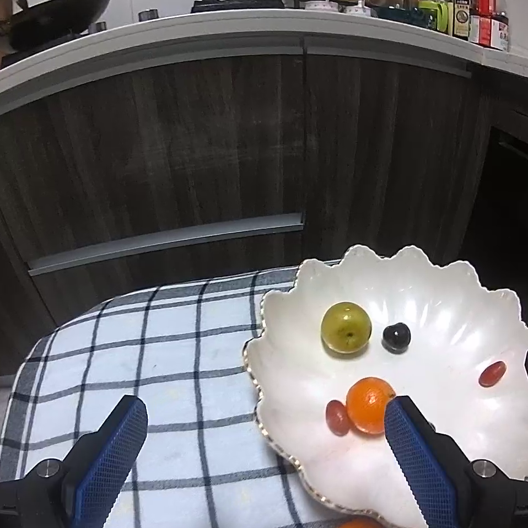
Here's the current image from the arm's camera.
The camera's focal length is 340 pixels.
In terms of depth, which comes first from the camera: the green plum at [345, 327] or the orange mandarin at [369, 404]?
The closer one is the orange mandarin.
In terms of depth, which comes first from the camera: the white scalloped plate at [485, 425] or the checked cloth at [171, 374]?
The closer one is the white scalloped plate.
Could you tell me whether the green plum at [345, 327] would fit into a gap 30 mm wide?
No.
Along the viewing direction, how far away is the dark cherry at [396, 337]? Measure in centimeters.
I'd estimate 31.2 cm.
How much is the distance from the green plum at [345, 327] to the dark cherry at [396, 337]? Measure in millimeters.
Around 57 mm, point to point.
